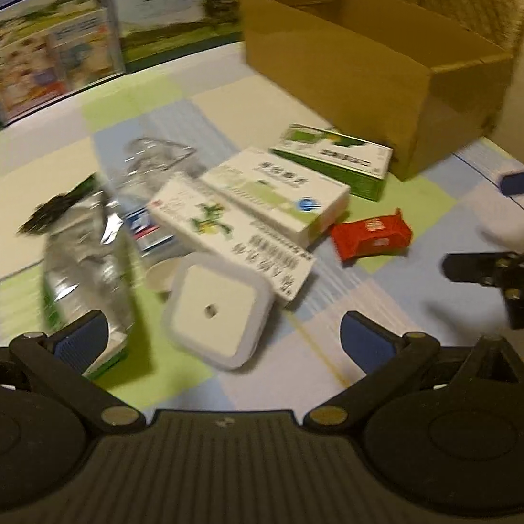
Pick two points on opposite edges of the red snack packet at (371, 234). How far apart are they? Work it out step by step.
Real size: about 3.0 cm
Edges: (367, 218), (376, 254)
Apparent size = sqrt((376 - 367)^2 + (254 - 218)^2) = 37 px
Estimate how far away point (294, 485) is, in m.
0.04
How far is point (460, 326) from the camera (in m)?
0.23
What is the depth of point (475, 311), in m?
0.23
